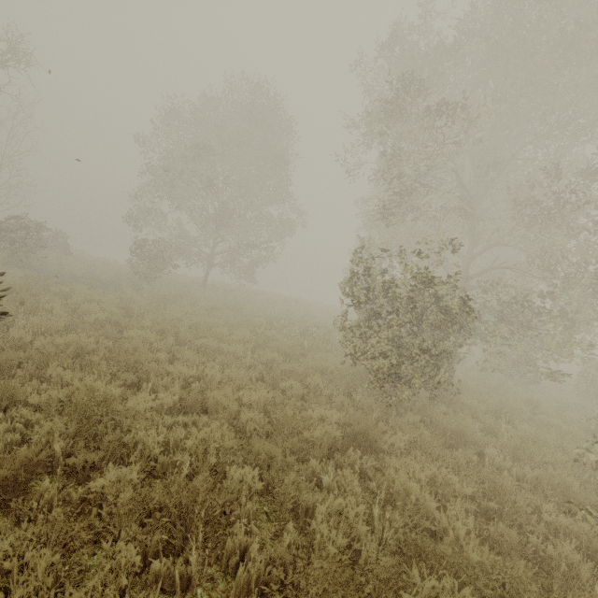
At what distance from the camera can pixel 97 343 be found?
7.30 metres

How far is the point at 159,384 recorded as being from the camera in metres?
6.02

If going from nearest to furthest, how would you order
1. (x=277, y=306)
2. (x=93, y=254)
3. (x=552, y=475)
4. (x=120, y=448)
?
(x=120, y=448) → (x=552, y=475) → (x=277, y=306) → (x=93, y=254)

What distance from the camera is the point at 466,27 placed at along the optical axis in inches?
536

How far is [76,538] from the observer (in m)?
2.79

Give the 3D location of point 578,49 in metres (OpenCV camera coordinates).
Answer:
(9.57, -8.55, 10.23)

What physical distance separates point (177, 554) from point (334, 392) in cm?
490

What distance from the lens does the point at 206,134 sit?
70.3 feet

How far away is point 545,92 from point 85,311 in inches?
703

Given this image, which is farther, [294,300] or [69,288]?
[294,300]

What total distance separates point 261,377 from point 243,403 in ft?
6.66

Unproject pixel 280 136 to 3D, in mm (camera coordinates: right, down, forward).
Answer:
(-1323, -11767, 21703)

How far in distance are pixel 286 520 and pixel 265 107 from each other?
889 inches

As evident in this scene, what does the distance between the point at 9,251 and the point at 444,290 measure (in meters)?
21.5

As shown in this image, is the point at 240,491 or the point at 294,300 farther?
the point at 294,300

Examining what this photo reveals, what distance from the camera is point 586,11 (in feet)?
36.4

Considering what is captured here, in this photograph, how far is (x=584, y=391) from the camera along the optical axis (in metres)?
13.6

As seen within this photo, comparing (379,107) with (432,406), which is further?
(379,107)

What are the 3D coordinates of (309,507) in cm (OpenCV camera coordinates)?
(13, 247, 354)

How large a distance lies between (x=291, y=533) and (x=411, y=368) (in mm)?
4614

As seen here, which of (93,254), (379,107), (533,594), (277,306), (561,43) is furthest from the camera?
(93,254)

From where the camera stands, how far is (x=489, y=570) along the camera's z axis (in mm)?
2920

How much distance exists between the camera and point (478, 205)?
13922mm
